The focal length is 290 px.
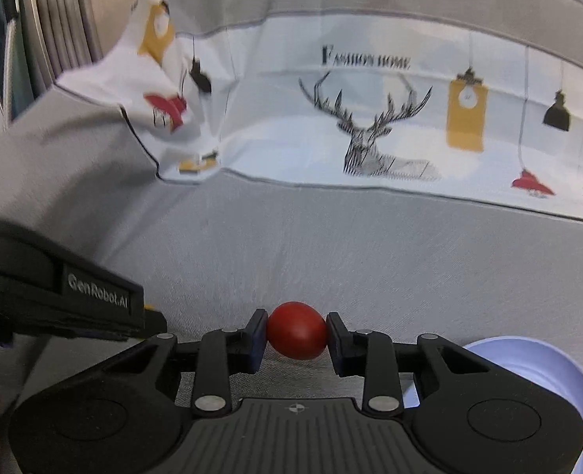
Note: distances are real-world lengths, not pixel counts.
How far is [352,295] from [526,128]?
39.7 centimetres

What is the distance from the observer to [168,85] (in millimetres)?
339

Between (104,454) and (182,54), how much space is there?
44.6 cm

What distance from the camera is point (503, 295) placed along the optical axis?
21.2 cm

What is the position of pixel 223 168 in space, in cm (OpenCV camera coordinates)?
(-8.7, -8.7, 36.4)

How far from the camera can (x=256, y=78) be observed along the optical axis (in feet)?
1.34

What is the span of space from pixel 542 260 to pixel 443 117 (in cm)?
25.3

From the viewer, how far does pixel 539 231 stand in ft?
0.84

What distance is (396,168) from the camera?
35.8cm

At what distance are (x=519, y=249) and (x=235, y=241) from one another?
0.979 ft

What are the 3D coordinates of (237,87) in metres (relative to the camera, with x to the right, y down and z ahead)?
(-0.087, -0.237, 0.422)

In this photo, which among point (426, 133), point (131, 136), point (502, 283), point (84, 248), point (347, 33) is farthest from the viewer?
point (426, 133)

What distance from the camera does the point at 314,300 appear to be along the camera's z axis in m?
0.23

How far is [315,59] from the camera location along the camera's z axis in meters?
0.37

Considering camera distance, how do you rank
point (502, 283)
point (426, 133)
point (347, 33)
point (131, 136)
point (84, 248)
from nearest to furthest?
1. point (502, 283)
2. point (84, 248)
3. point (131, 136)
4. point (347, 33)
5. point (426, 133)

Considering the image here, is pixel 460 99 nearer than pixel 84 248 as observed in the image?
No

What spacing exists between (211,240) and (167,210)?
86 mm

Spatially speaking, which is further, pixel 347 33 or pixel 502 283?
pixel 347 33

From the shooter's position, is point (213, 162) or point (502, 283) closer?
point (502, 283)

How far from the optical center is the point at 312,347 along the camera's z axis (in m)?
0.12

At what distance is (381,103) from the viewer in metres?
0.40

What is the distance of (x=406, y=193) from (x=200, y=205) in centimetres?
23.6

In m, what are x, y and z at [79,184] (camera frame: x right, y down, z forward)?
(-0.213, -0.055, 0.237)
